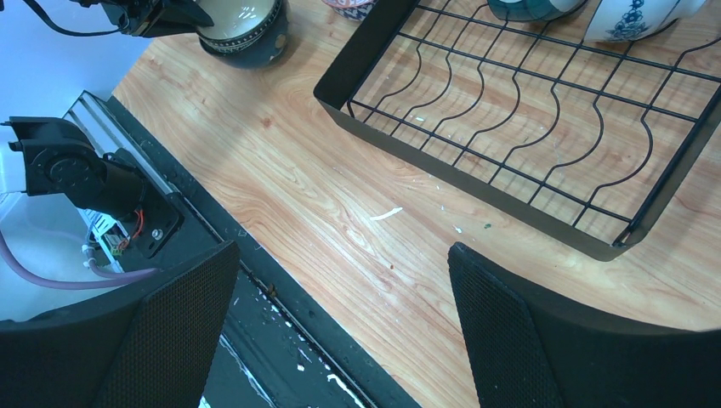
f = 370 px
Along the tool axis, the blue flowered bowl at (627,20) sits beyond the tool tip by 0.190m.
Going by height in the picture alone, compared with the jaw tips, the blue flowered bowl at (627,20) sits higher.
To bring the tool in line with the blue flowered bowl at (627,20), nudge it right.
